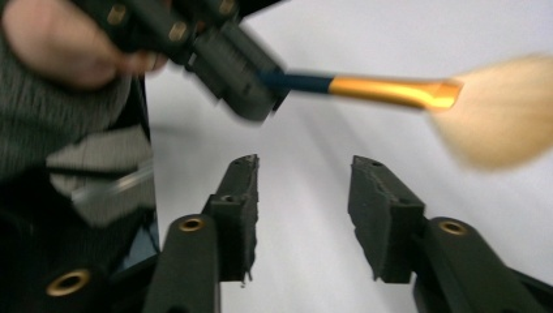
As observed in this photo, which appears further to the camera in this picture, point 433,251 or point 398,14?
point 398,14

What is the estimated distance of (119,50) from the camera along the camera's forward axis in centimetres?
11.6

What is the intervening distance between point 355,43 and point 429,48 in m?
0.08

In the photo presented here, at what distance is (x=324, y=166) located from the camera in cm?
24.5

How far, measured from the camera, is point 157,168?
299 millimetres

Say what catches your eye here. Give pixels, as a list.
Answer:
- brush (384, 91)

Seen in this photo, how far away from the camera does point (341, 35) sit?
0.35 m

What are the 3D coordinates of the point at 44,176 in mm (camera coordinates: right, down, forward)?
(-332, 29, 404)

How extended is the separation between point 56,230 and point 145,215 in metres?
0.12

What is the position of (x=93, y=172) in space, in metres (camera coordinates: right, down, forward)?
(-0.797, 0.072, 1.229)

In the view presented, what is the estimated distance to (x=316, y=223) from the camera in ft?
0.71

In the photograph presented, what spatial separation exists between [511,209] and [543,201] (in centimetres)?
1.9

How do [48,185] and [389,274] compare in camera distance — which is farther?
[48,185]

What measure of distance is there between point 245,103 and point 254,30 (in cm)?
34.4

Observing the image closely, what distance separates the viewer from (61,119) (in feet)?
0.67

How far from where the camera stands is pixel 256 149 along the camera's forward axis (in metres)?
0.28

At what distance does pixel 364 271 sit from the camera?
0.19m

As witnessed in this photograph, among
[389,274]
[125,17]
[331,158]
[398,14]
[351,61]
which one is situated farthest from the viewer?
[398,14]
